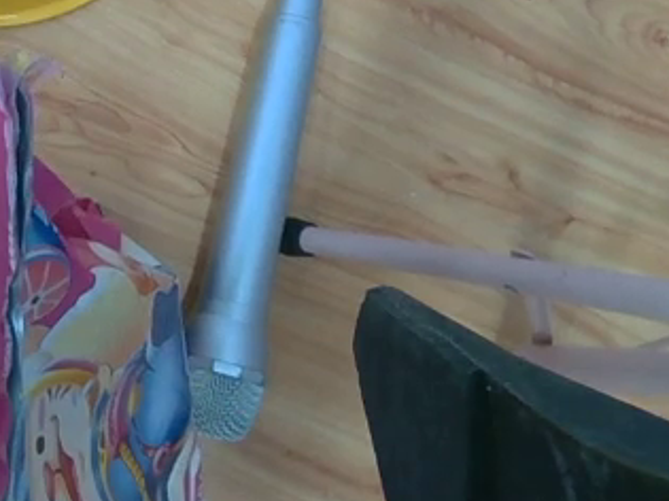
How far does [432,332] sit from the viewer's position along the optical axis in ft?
0.39

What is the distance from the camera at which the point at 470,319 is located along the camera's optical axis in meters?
0.52

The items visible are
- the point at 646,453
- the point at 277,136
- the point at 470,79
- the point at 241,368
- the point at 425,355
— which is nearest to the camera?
the point at 646,453

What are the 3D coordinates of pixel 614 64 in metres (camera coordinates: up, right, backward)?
(0.106, 0.153, -0.556)

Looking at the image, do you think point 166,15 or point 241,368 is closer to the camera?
point 241,368

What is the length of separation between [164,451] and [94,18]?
0.24 metres

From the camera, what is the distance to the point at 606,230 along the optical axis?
1.793 feet

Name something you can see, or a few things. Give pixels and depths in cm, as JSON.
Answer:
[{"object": "silver microphone-like cylinder", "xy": [253, 200], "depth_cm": 45.1}]

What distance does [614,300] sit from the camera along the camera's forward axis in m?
0.33

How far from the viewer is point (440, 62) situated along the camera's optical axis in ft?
1.72

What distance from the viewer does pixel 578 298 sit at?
0.34 m

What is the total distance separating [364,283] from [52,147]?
0.587ft

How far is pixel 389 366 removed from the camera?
0.440 feet

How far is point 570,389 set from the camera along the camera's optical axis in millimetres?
103

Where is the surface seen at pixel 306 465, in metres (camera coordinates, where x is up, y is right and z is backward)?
(-0.109, -0.016, -0.483)

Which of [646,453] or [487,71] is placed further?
[487,71]

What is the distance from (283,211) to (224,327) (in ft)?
0.22

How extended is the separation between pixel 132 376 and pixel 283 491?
0.21 meters
